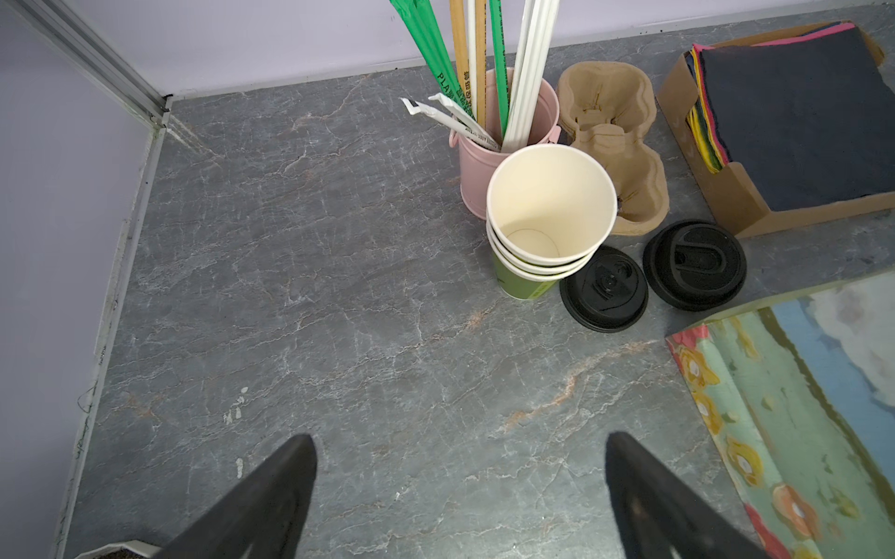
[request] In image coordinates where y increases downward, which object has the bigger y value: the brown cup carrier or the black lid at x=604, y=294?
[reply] the black lid
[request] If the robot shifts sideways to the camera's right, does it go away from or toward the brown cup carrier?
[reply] toward
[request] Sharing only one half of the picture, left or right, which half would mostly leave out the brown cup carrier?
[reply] left
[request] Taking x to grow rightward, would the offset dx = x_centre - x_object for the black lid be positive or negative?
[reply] negative
